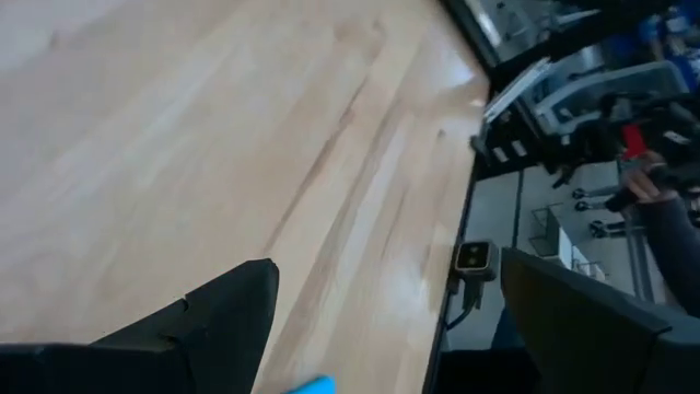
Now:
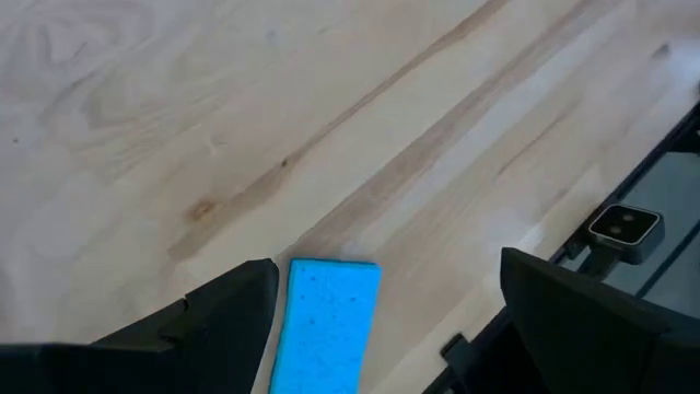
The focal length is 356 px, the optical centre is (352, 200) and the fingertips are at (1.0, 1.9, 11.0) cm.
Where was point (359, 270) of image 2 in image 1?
[317, 386]
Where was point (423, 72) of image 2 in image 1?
[303, 207]
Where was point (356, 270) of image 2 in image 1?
[314, 388]
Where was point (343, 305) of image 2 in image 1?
out of view
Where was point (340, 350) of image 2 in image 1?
out of view
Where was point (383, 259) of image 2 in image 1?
[329, 368]
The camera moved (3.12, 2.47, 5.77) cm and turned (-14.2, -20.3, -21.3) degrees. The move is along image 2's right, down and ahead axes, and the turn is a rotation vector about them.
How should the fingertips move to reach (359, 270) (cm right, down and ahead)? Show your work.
Same point in image 1: (317, 386)
Lens distortion: small
Corrected for the turn = (317, 386) rotated by (14.2, 20.3, 21.3) degrees = (395, 285)
Disparity in x = 395 - 359 = 36 px
Pixels from centre = 395 - 352 = 43 px
Depth = (focal length × move right - pixels from centre × move ahead) / disparity = (356 × 3.12 - 43 × 5.77) / 36 = (1110.72 - 248.11) / 36 = 862.61 / 36 = 24.0 cm
Right of the camera = (x - centre x) × depth / focal length = (359 - 352) × 24.0 / 356 = 0.5 cm
Down from the camera = (y - centre y) × depth / focal length = (270 - 200) × 24.0 / 356 = 4.7 cm
Offset = (right, down, depth) - fingertips = (0.5, 4.7, 24.0) - (1.0, 1.9, 11.0) = (-0.5, 2.8, 13.0) cm
Would the fingertips close on that exact spot? no
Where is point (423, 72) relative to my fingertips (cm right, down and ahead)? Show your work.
Same point in image 1: (303, 207)
Lens distortion: small
Corrected for the turn = (303, 207) rotated by (14.2, 20.3, 21.3) degrees = (447, 123)
Disparity in y = 123 - 72 = 51 px
Pixels from centre = 123 - 200 = -77 px
Depth = (focal length × move down - pixels from centre × move ahead) / disparity = (356 × 2.47 - (-77) × 5.77) / 51 = (879.32 - (-444.29)) / 51 = 1323.61 / 51 = 26.0 cm
Right of the camera = (x - centre x) × depth / focal length = (423 - 352) × 26.0 / 356 = 5.2 cm
Down from the camera = (y - centre y) × depth / focal length = (72 - 200) × 26.0 / 356 = -9.3 cm
Offset = (right, down, depth) - fingertips = (5.2, -9.3, 26.0) - (1.0, 1.9, 11.0) = (4.2, -11.2, 15.0) cm
Would the fingertips close on that exact spot? no
